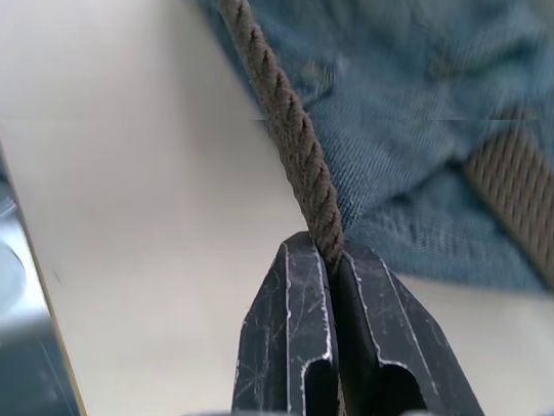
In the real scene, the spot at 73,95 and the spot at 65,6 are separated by 1.6 inches, point to point.
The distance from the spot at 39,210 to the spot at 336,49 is 5.2 inches.
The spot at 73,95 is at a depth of 6.5 inches.
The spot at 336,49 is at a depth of 6.4 inches.
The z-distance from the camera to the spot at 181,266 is 6.2 inches.
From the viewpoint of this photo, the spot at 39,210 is 6.2 inches away.
